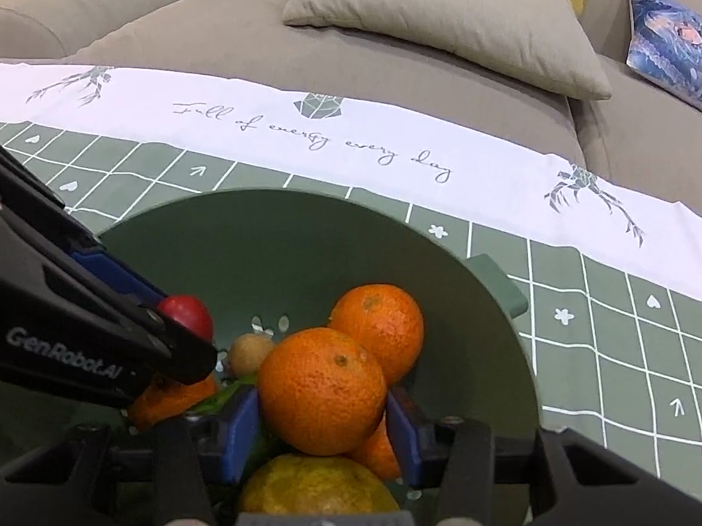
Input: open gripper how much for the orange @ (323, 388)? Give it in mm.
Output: Approximately 41 mm
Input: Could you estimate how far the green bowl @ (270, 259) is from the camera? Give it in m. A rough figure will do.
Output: Approximately 0.22 m
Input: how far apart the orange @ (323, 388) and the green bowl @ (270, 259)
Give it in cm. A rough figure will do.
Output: Approximately 10 cm
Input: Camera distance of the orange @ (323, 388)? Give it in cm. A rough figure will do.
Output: Approximately 14 cm
